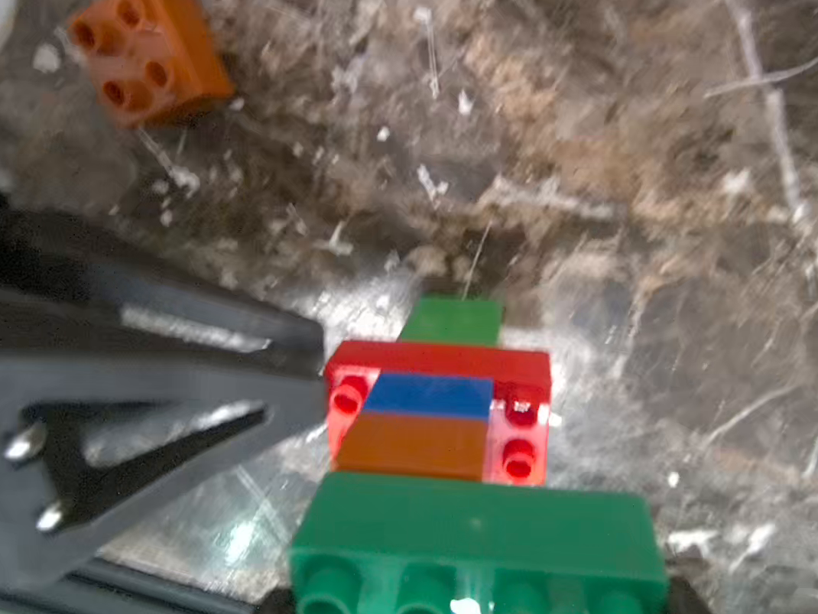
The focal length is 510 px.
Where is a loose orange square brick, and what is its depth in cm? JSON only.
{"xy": [150, 50], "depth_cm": 15.5}
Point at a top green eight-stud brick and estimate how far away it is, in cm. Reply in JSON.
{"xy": [475, 535], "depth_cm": 9.0}
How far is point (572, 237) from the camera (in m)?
0.18
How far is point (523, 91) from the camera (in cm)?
16.8
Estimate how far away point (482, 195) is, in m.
0.18
